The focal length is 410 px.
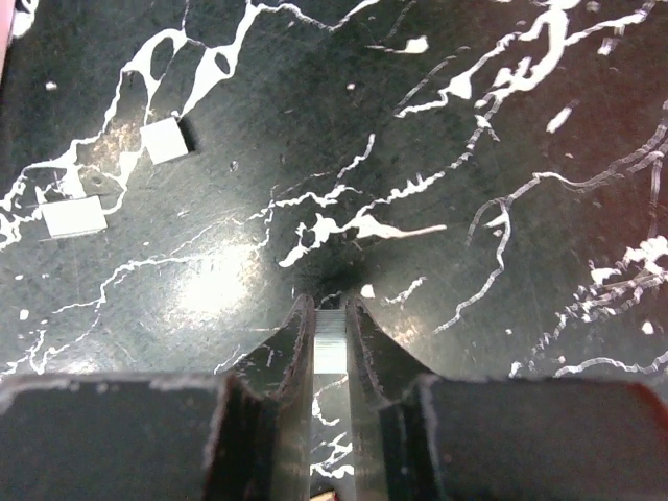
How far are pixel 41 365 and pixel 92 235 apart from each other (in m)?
0.06

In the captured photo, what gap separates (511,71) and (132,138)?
0.444 ft

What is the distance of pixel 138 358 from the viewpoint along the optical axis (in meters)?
0.16

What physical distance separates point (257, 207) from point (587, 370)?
16.1cm

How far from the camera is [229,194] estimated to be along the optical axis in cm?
14.9

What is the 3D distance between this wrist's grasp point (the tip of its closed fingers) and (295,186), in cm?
4.6

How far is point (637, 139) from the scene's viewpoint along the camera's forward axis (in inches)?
6.05

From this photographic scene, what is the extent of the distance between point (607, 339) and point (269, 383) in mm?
168

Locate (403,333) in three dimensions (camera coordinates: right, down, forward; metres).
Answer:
(0.027, 0.033, 0.170)

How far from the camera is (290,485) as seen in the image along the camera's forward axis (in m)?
0.07

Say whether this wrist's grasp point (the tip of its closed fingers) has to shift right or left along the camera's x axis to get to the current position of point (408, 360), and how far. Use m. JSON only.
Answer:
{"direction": "right", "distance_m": 0.017}

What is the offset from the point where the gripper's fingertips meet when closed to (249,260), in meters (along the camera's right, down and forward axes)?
(-0.032, -0.017, 0.007)

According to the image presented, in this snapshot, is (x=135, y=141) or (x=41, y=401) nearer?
(x=41, y=401)

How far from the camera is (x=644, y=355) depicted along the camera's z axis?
182 mm

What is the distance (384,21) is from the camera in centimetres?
13.6

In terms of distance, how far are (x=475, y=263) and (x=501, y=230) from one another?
0.054ft

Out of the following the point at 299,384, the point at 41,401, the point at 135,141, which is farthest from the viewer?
the point at 135,141

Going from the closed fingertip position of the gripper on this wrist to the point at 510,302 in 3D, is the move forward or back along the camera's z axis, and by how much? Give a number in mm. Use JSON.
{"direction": "forward", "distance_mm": 20}

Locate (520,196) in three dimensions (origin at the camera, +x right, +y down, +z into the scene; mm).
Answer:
(70, -22, 157)

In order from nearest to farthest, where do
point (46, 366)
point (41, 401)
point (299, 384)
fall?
1. point (41, 401)
2. point (299, 384)
3. point (46, 366)

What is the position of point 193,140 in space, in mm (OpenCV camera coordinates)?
(-50, -40, 142)

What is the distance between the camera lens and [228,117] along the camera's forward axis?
141 millimetres

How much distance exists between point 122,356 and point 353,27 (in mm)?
151

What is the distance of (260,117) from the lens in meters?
0.14

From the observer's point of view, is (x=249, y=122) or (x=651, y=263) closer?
(x=249, y=122)

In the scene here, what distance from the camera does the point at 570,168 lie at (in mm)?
155

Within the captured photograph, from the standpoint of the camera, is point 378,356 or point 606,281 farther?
point 606,281
